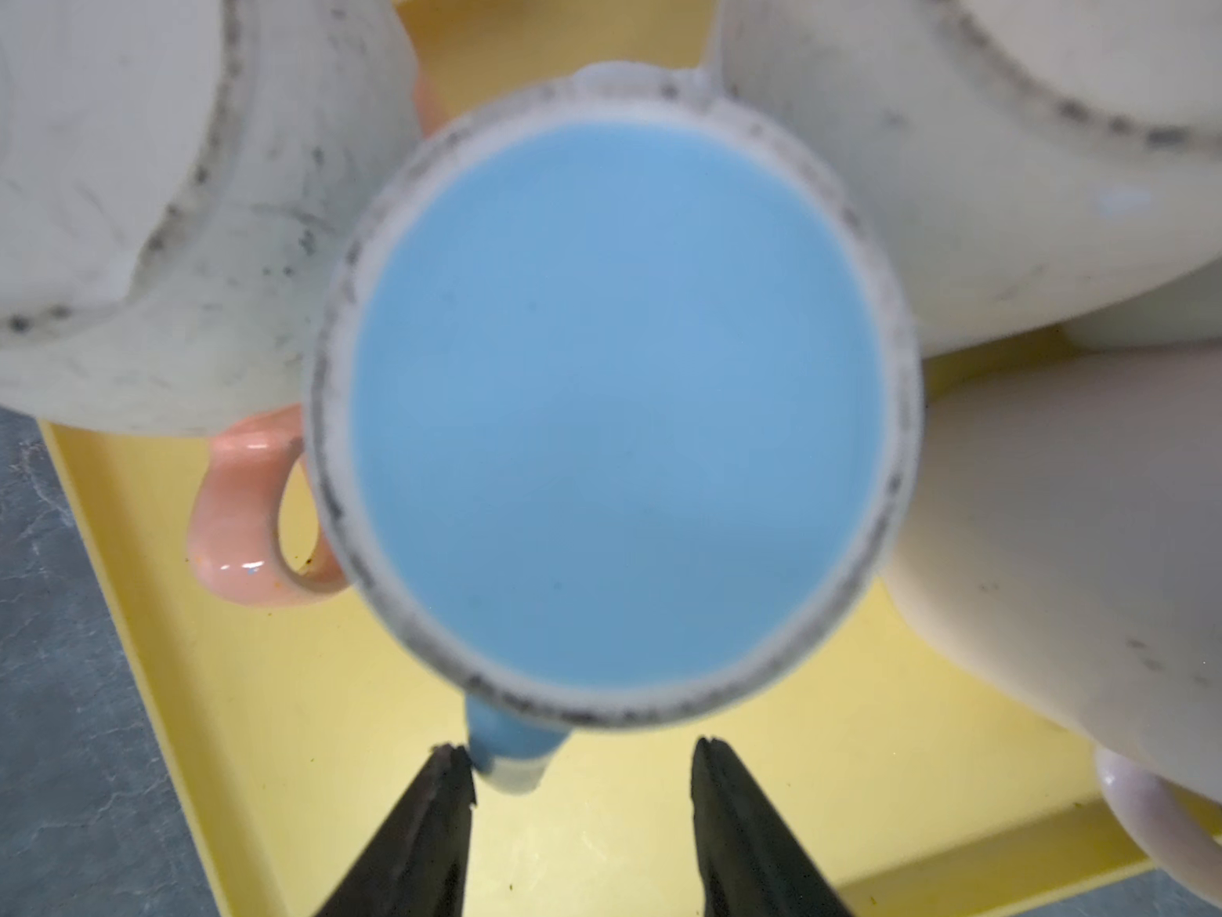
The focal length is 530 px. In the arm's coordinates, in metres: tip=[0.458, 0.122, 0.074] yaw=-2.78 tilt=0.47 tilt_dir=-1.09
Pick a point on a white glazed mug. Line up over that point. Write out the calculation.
White glazed mug: at (1118, 563)
Going straight down, the gripper lands at: (587, 650)
Offset right in the picture ≈ 0.087 m
Offset up in the picture ≈ 0.037 m
Picture right, in the arm's axes = (cos(yaw), sin(yaw)) = (cos(-2.78), sin(-2.78)) = (-0.935, -0.354)
Picture up, in the arm's axes = (-sin(yaw), cos(yaw)) = (0.354, -0.935)
Move = offset right * picture right + offset up * picture up = 0.087 * (-0.935, -0.354) + 0.037 * (0.354, -0.935) = (-0.068, -0.065) m
New position = tip + move = (0.458, 0.122) + (-0.068, -0.065) = (0.390, 0.057) m
Length of the move = sqrt((-0.068)^2 + (-0.065)^2) = 0.094 m
Lined up already (within 0.02 m)? 0.094 >= 0.02, so no
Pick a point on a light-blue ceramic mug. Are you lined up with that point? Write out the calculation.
Light-blue ceramic mug: at (616, 389)
Going straight down, the gripper lands at: (587, 650)
Offset right in the picture ≈ 0.007 m
Offset up in the picture ≈ 0.057 m
Picture right, in the arm's axes = (cos(yaw), sin(yaw)) = (cos(-2.78), sin(-2.78)) = (-0.935, -0.354)
Picture up, in the arm's axes = (-sin(yaw), cos(yaw)) = (0.354, -0.935)
Move = offset right * picture right + offset up * picture up = 0.007 * (-0.935, -0.354) + 0.057 * (0.354, -0.935) = (0.014, -0.056) m
New position = tip + move = (0.458, 0.122) + (0.014, -0.056) = (0.472, 0.066) m
Length of the move = sqrt(0.014^2 + (-0.056)^2) = 0.058 m
Lined up (within 0.02 m)? 0.058 >= 0.02, so no
